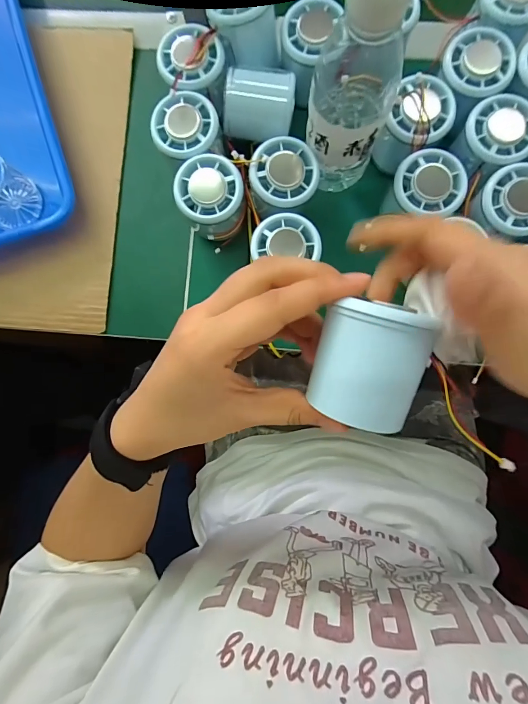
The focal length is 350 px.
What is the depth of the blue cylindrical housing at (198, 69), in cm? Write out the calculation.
Edges: (174, 27), (220, 117)
True size ≈ 9.3 cm
Size in pixels = √((220 − 174)² + (117 − 27)²) = 101 px
Distance from the camera = focal length × true size ÷ size in pixels = 350 × 9.3 ÷ 101 = 32.2 cm
